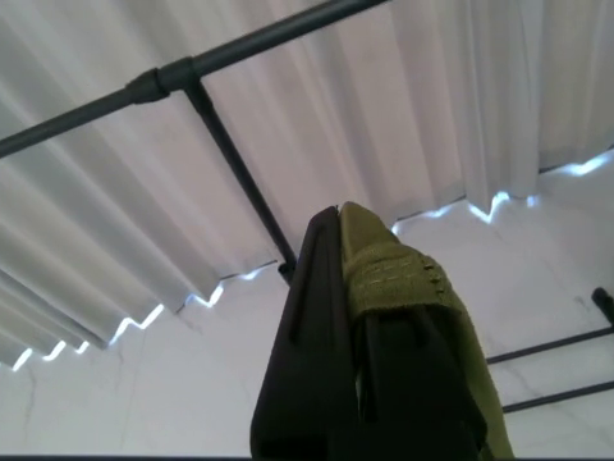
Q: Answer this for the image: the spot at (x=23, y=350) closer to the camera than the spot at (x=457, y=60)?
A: No.
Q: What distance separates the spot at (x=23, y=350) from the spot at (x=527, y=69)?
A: 7.6 feet.
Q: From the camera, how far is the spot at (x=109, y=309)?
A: 5.8 feet.
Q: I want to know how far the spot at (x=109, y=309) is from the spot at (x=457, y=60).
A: 5.4 feet.
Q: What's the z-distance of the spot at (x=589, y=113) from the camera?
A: 4.6 feet.
